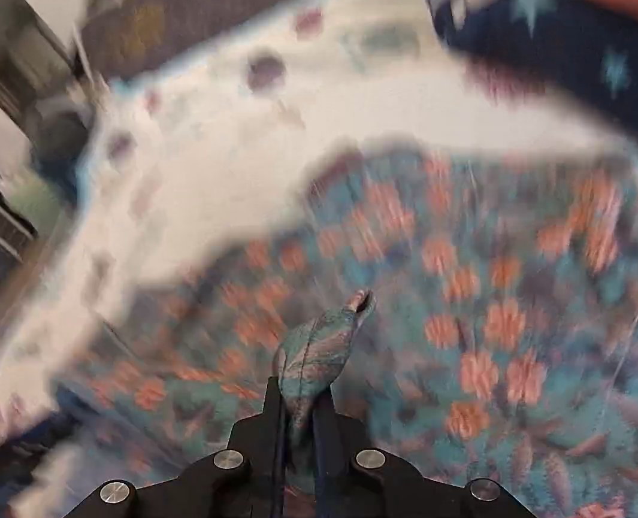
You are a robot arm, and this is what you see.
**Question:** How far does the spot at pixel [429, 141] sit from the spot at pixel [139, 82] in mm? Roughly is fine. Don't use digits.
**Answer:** one thousand one hundred five millimetres

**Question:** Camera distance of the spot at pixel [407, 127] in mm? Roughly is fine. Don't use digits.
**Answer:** two hundred seventy-five millimetres

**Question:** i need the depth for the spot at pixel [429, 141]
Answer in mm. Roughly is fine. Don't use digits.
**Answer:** two hundred fifty-one millimetres

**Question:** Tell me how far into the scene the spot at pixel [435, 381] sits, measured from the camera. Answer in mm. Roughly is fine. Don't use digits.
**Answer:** one hundred thirty-six millimetres

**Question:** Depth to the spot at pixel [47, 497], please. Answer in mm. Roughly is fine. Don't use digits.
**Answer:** one hundred seventy-nine millimetres

